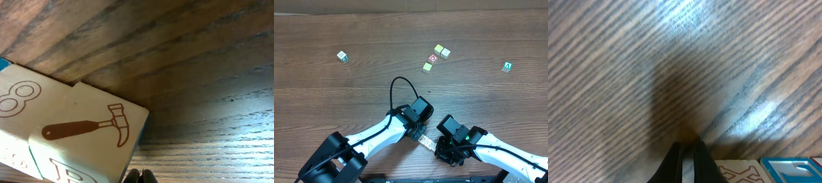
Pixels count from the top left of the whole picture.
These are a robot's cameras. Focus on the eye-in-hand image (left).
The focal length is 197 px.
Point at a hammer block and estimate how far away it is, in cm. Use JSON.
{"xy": [90, 130], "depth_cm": 6.7}
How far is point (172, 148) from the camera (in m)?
0.09
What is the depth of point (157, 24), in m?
0.05
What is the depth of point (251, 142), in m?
0.07
